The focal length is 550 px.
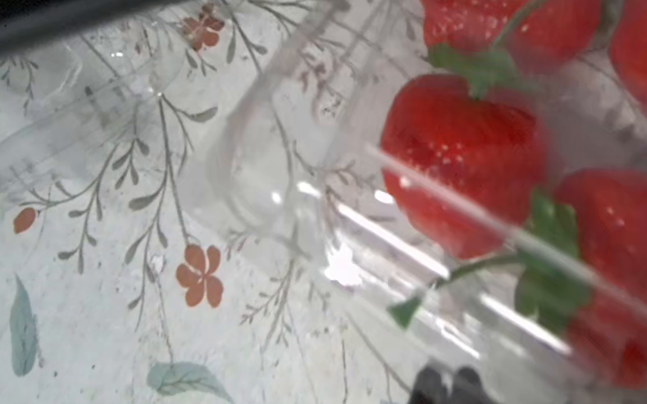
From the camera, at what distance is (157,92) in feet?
0.656

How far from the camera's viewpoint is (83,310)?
212 millimetres

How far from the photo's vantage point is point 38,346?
221 millimetres

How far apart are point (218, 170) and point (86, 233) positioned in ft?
0.180

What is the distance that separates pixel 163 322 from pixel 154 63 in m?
0.078

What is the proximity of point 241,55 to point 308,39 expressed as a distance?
0.025 m

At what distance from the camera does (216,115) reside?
0.614 ft

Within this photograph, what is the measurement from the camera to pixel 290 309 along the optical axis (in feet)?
0.565

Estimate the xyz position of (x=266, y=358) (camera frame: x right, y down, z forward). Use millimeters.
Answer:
(-13, 39, 176)

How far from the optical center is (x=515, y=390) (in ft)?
0.437

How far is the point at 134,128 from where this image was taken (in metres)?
0.205

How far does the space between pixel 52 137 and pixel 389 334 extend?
142 mm

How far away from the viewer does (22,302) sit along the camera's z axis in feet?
0.741

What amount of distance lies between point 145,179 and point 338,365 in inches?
3.42

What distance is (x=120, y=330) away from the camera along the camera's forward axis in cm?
20.3

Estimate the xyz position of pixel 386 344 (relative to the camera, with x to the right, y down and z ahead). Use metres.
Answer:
(0.018, 0.034, 0.157)

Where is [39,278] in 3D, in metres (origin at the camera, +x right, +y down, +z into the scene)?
(-0.091, 0.020, 0.222)
